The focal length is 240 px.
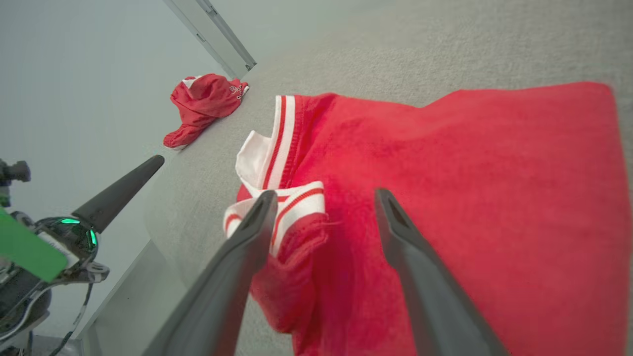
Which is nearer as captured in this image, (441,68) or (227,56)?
(441,68)

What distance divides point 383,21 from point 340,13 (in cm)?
50.4

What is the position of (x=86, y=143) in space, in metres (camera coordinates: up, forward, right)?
(0.112, 0.785, -0.768)

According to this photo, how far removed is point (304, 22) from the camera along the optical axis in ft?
2.695

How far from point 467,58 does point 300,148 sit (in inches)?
5.77

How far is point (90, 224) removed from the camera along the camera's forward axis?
0.608 ft

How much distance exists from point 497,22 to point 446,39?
3.8 cm

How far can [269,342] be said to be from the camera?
0.160 metres

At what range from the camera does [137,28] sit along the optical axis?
2.750ft

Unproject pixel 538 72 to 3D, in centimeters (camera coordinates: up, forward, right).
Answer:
(6.4, 14.4, 13.6)

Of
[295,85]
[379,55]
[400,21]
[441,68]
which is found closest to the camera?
[441,68]

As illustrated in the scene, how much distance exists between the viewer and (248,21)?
94.7cm

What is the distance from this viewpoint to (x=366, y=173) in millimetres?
155

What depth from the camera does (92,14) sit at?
741 mm

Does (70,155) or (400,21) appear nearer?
(400,21)

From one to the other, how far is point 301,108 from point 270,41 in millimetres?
953

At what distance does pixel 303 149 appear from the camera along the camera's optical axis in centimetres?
18.5

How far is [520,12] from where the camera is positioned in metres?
0.184

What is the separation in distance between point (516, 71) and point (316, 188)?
0.497 ft

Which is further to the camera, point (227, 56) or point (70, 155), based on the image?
point (227, 56)

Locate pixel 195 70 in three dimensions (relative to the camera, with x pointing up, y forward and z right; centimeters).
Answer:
(43.3, 98.1, -49.4)

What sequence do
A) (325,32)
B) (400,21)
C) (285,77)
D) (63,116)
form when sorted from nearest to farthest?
1. (400,21)
2. (285,77)
3. (325,32)
4. (63,116)

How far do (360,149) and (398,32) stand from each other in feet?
0.612
